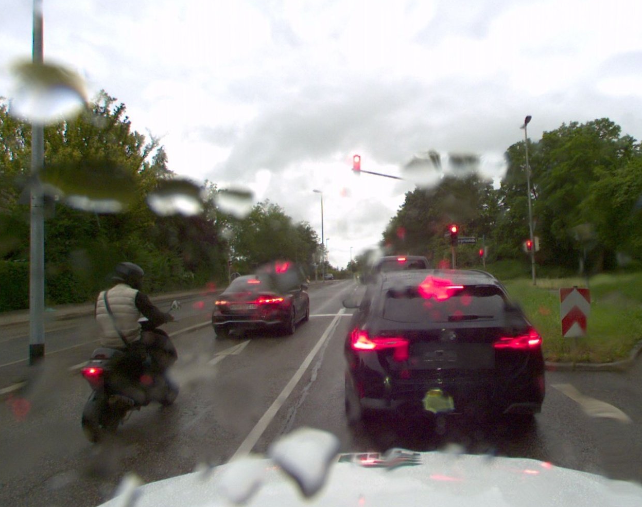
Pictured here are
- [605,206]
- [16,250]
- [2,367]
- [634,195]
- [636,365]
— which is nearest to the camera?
[636,365]

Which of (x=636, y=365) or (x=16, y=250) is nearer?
(x=636, y=365)

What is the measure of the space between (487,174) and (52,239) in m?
48.6

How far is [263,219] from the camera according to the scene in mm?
74015

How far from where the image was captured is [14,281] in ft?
71.0

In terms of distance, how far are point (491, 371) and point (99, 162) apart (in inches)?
1065

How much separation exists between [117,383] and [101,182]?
24.8 meters

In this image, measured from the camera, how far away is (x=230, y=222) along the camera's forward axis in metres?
74.7

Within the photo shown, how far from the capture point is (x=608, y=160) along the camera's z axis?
3864 cm

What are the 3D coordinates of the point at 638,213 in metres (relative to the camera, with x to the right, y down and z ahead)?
(11.59, -1.42, 16.93)

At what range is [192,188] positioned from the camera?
4453 cm

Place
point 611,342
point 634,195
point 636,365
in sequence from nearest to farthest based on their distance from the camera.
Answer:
point 636,365 → point 611,342 → point 634,195

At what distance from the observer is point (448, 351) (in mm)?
4139

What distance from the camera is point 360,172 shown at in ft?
63.5

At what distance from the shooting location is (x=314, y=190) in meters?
56.7

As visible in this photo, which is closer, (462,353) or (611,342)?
(462,353)

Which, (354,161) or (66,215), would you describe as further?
(66,215)

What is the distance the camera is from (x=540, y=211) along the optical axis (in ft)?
140

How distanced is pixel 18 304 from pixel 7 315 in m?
0.77

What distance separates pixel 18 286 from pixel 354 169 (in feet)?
47.6

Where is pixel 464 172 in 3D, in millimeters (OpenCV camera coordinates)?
(17708, -9582, 58473)

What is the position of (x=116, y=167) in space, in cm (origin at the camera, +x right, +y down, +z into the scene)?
(-1040, -442, 2757)

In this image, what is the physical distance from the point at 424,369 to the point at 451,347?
0.97 feet
